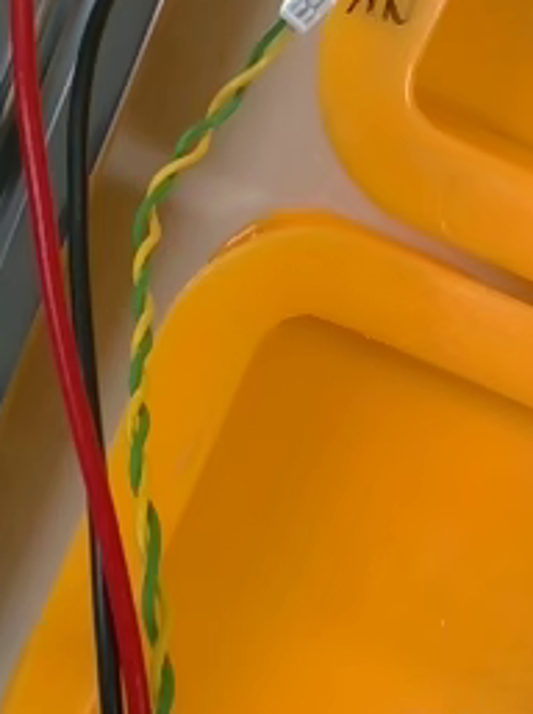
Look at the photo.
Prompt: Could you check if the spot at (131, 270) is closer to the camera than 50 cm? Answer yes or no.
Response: yes

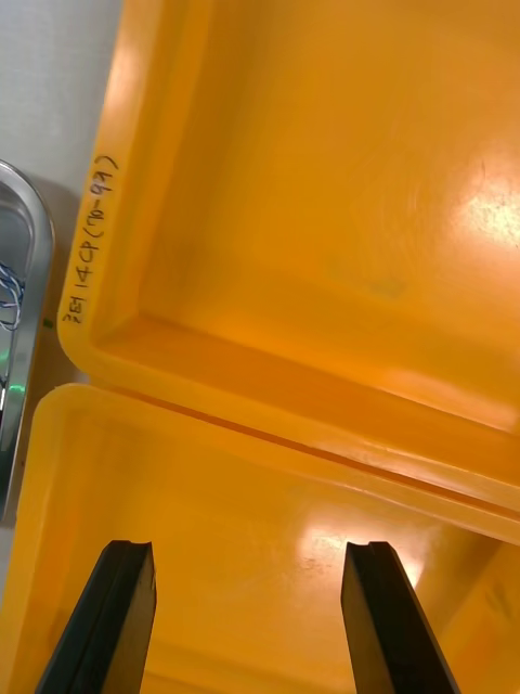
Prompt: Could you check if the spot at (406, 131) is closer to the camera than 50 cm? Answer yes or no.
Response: yes

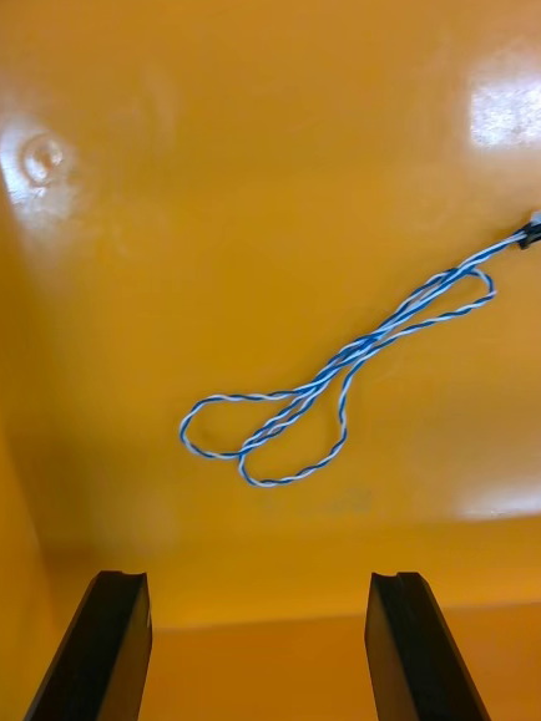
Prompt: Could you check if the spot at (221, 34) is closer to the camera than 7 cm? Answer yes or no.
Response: no

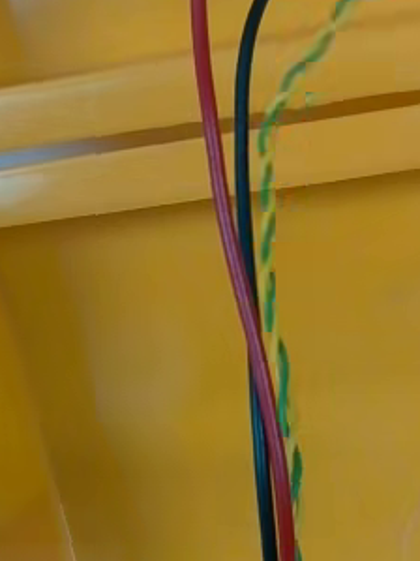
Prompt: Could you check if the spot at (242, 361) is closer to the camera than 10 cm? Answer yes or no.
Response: no

